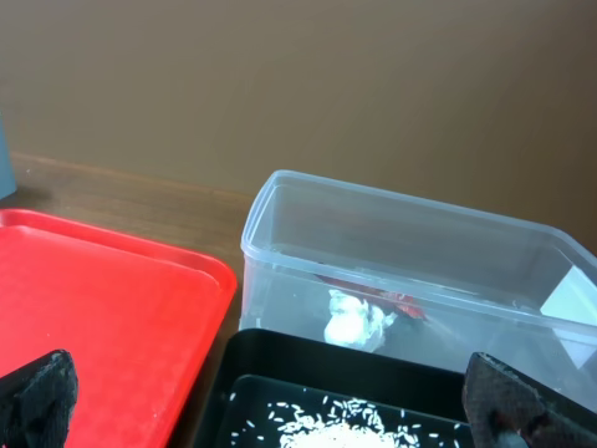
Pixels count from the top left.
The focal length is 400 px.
Estimate depth: the point at (x=432, y=65). No need to be exact. Answer in a sentence.
The point at (x=432, y=65) appears at a camera distance of 537 mm.

Check whether the point at (x=86, y=421) lies at a greater depth than the point at (x=271, y=85).
No.

Which is the far one, the point at (x=231, y=184) or the point at (x=209, y=346)? Answer in a sentence.
When the point at (x=231, y=184) and the point at (x=209, y=346) are compared by camera distance, the farther is the point at (x=231, y=184).

